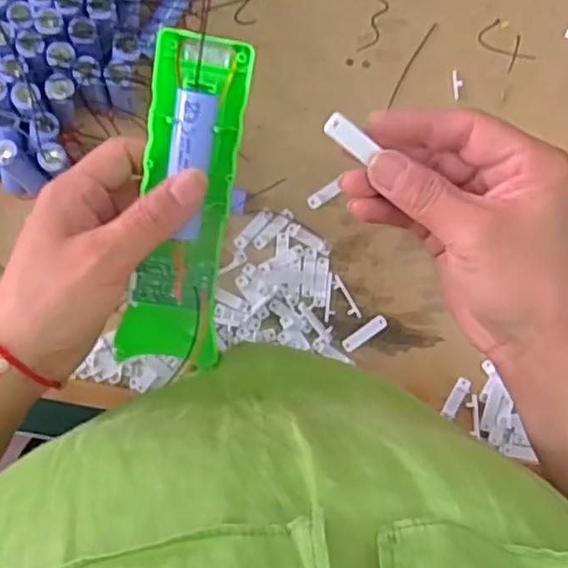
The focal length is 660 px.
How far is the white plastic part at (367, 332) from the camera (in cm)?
49.9
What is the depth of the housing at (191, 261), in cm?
31.1
